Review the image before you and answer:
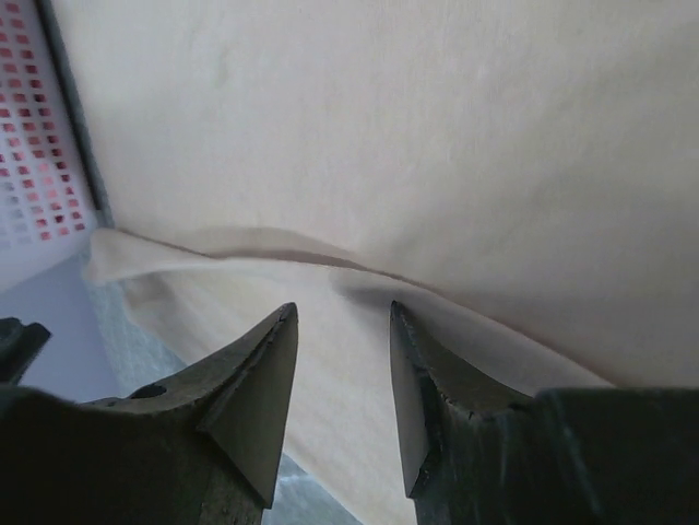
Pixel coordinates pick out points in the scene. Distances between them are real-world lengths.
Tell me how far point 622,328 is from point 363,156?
0.290ft

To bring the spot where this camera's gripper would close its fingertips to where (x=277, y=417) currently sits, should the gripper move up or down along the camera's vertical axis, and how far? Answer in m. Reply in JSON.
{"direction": "down", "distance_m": 0.024}

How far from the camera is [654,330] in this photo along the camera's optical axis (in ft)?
0.309

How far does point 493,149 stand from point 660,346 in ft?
0.194

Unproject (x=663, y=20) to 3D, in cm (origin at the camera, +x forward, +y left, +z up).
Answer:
(7.8, -5.6, 4.4)

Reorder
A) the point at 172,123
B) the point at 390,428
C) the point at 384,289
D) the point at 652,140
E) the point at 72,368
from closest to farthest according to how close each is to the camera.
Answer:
1. the point at 652,140
2. the point at 384,289
3. the point at 390,428
4. the point at 172,123
5. the point at 72,368

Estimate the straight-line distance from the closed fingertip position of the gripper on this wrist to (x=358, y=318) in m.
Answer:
0.017

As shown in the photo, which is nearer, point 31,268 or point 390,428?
point 390,428

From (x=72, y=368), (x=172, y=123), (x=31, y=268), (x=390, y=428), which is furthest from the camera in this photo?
(x=72, y=368)

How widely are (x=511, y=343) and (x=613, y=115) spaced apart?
0.062 m

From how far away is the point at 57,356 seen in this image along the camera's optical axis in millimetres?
558

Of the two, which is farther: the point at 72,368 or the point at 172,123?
the point at 72,368

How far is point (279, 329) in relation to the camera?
11.6 centimetres

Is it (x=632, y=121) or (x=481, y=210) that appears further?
(x=481, y=210)

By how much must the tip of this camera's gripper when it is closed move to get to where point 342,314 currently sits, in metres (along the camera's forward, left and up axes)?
(0.022, 0.001, -0.003)

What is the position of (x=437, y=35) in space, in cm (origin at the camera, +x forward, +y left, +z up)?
(11.0, -2.0, 5.8)

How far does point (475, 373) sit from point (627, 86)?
6.5 cm

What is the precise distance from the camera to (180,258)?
269 mm

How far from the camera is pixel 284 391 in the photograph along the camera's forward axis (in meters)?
0.123

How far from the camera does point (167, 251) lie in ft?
0.935

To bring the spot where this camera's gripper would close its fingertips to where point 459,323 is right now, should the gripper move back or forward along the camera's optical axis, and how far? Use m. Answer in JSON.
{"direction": "back", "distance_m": 0.020}

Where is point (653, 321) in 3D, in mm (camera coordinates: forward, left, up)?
(94, -65, -13)

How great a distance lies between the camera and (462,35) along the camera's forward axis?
10.6cm

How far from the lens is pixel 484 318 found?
0.407ft

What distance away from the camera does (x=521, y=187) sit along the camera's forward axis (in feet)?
0.349

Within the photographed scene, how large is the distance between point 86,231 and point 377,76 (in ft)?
1.136

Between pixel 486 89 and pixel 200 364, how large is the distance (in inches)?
3.67
